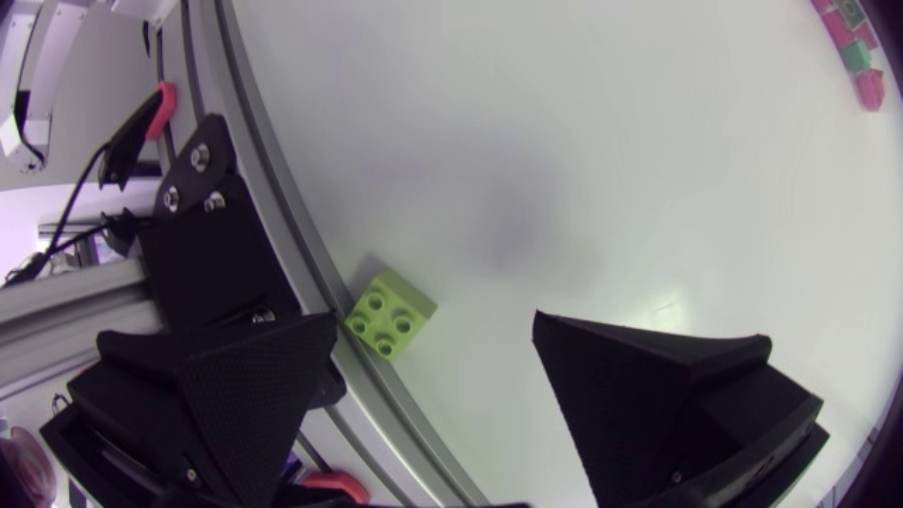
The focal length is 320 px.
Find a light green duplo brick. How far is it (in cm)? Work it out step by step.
Position in the image: (392, 311)
Edge pixels: (363, 294), (415, 335)
Span in the image = √((415 - 363)² + (335 - 294)²) = 66 px
Physical span ≈ 3.0 cm
Distance from the camera = focal length × physical span / span in the image = 320 × 3.0 / 66 = 14.5 cm
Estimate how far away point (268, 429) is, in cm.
5.8
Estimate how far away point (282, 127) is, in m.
0.168
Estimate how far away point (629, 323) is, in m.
0.135
